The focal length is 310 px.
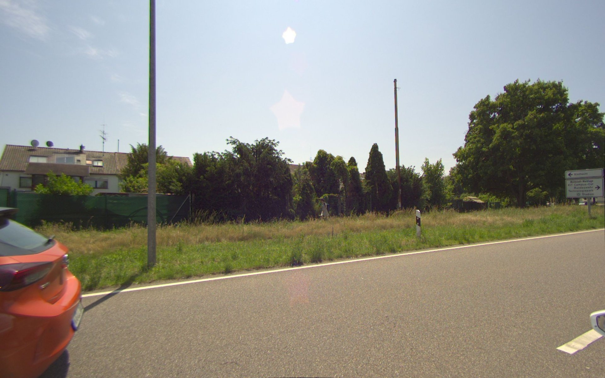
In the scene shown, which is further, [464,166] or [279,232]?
[464,166]

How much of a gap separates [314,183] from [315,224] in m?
10.5

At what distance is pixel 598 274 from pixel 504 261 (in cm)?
152

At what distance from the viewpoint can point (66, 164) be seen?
40.4 meters

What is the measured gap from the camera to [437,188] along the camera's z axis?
3020 cm

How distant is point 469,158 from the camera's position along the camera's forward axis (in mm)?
38291

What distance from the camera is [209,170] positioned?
54.1 ft

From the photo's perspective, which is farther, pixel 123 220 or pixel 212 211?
pixel 212 211

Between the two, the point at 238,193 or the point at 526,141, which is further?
the point at 526,141

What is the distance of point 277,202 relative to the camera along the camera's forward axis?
63.6 ft

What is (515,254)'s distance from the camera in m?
7.55

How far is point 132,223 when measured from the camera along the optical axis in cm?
258

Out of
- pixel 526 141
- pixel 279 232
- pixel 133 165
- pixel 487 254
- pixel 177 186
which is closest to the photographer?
pixel 487 254

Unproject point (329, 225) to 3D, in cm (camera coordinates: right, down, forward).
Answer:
(99, 131, 1229)

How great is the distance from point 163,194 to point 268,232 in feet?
26.2

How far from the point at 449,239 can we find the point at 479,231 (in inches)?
85.0

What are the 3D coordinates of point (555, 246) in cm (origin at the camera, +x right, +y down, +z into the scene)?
(711, 150, 881)

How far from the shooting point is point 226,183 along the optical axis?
17200mm

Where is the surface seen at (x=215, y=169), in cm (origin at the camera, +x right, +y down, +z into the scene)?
(-481, -112, 1667)

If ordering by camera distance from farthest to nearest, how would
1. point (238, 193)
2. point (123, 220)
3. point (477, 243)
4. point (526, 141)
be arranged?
point (526, 141)
point (238, 193)
point (477, 243)
point (123, 220)

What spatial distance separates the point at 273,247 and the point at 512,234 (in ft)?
29.9

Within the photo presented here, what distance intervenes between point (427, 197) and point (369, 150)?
980 cm

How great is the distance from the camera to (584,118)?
3538 centimetres
